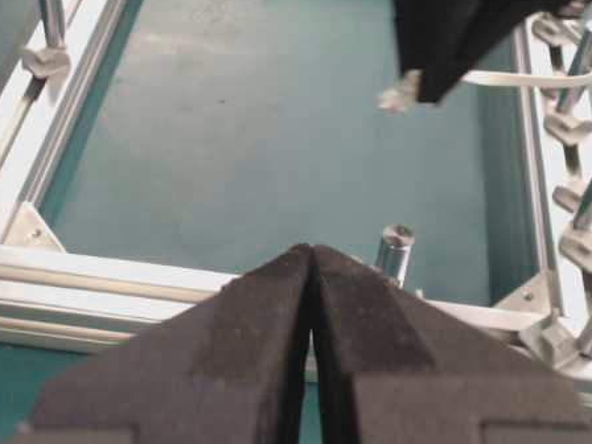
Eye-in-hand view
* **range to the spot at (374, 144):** 46.1 centimeters
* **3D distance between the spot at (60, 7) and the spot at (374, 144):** 18.0 centimeters
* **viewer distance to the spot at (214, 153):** 44.5 centimeters
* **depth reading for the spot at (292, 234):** 41.1 centimeters
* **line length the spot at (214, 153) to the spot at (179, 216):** 4.8 centimeters
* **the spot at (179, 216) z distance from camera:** 41.3 centimeters
